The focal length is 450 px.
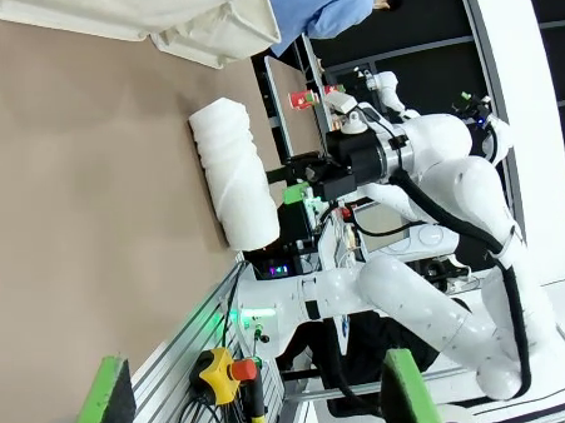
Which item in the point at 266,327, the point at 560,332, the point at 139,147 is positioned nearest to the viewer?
the point at 139,147

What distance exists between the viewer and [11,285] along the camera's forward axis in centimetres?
25.8

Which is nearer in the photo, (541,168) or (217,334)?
(217,334)

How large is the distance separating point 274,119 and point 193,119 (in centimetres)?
144.7

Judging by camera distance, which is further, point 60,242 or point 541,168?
point 541,168

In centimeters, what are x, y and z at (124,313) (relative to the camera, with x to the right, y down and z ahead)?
(-13.9, 8.9, 37.7)

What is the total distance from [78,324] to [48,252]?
0.061 meters

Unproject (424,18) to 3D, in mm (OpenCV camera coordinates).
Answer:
(1476, -2001, 4266)

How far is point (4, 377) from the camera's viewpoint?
0.752ft

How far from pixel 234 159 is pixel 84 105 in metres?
0.252

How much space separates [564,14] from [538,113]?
1149 millimetres

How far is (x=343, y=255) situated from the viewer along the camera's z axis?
2826mm

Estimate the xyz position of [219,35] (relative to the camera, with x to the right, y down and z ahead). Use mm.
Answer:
(-85, -248, 603)

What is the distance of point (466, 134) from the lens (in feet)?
2.292

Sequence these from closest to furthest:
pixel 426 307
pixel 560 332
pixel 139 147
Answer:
pixel 139 147 → pixel 426 307 → pixel 560 332

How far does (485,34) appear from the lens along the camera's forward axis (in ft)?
13.115

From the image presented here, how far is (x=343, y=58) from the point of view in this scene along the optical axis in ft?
14.874

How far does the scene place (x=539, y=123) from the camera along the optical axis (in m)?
3.948

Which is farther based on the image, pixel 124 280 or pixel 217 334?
pixel 217 334

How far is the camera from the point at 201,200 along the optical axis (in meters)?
0.605

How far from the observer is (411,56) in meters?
4.372

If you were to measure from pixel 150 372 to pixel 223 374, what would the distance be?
5.85 inches

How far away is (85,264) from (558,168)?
467.1 cm
